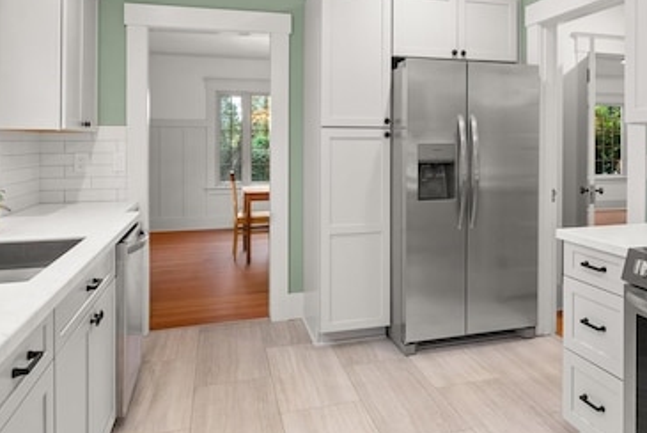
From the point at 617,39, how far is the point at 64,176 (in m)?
4.16

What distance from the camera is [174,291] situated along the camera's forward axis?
16.4 feet

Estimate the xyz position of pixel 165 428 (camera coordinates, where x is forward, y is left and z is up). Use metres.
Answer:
(2.68, 0.70, -0.94)

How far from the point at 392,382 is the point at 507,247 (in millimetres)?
1122

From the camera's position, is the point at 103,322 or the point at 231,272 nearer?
the point at 103,322

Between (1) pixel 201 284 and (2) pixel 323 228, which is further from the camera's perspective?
(1) pixel 201 284

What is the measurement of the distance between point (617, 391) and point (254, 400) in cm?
173

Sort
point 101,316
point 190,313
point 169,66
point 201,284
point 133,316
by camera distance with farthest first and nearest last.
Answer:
point 169,66 > point 201,284 > point 190,313 > point 133,316 > point 101,316

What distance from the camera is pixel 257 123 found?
27.2 ft

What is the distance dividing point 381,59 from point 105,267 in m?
2.04

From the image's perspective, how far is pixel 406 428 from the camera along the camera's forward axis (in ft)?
8.48

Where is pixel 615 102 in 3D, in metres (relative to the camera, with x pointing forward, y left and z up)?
(4.08, -2.36, 0.92)

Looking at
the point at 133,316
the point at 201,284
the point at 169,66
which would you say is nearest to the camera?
the point at 133,316

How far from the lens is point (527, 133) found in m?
3.34

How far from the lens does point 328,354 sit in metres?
3.50

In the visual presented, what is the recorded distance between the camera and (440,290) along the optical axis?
11.1ft

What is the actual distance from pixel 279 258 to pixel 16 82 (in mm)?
1957

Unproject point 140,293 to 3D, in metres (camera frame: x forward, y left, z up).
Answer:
(3.29, 1.02, -0.42)

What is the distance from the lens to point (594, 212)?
13.4ft

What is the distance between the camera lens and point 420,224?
10.9 feet

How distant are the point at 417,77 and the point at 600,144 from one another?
1.90 m

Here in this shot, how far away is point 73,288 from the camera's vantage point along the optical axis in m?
1.76

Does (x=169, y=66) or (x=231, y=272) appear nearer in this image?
(x=231, y=272)
